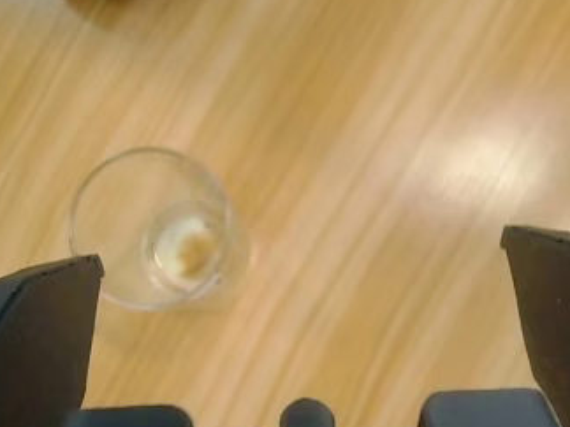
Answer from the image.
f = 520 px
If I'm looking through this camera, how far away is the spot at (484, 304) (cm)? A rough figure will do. 29
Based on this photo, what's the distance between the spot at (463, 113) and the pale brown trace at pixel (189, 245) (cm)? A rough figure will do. 18
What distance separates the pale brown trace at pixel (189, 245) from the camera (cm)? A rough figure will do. 31
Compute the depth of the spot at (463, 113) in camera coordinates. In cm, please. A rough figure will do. 31
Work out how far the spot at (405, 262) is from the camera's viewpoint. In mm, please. 296
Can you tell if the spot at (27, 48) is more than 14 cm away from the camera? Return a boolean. True
